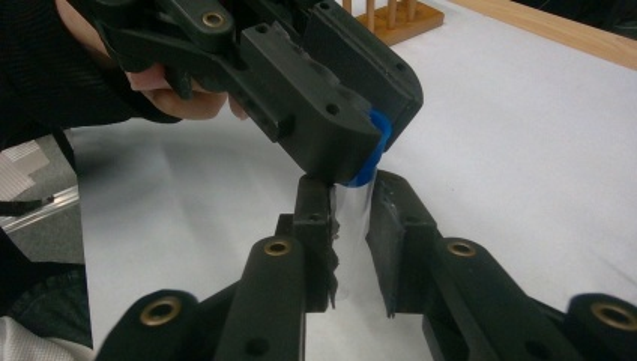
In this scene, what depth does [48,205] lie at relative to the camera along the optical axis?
1209 millimetres

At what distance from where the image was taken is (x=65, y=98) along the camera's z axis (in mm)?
210

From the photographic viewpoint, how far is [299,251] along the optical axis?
68 mm

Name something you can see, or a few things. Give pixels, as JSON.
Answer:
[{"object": "clear tube", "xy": [350, 218]}]

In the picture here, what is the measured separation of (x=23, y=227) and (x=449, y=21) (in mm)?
1481

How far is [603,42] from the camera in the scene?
0.381 m

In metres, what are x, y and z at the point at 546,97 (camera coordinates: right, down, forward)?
(0.213, -0.078, 0.303)

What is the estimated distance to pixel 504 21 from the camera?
439mm

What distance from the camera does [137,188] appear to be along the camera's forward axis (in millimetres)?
286

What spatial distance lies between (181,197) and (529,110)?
0.317 m

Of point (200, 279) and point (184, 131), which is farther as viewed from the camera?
point (184, 131)

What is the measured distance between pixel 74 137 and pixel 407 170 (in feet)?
1.131

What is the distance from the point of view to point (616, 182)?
0.234 metres

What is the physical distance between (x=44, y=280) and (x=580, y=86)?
54.5 cm

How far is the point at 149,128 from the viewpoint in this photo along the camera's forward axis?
0.342 metres

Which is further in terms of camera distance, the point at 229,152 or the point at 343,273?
the point at 229,152

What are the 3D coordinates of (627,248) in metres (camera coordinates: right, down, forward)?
(0.193, 0.043, 0.203)

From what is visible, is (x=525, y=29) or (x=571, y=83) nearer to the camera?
(x=571, y=83)
